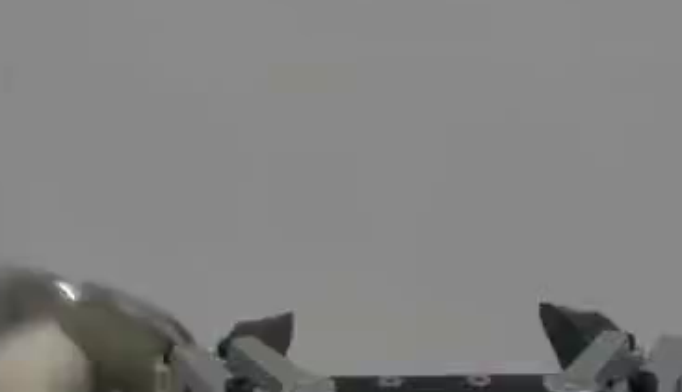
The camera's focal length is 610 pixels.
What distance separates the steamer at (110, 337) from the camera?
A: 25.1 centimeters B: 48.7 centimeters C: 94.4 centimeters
B

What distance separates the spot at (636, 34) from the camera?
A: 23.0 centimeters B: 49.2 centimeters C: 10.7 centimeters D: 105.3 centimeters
B

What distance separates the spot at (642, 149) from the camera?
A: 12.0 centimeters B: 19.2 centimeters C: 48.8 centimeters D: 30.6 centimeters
C

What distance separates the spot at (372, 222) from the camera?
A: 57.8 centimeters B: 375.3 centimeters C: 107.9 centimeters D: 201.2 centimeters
A

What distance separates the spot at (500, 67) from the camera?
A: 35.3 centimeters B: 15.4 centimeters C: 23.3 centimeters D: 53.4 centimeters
D

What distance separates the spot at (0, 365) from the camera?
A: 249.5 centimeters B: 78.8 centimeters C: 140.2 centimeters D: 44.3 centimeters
D

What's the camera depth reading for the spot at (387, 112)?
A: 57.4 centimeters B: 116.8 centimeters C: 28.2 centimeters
A

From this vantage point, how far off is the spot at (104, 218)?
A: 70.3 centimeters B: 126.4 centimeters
A

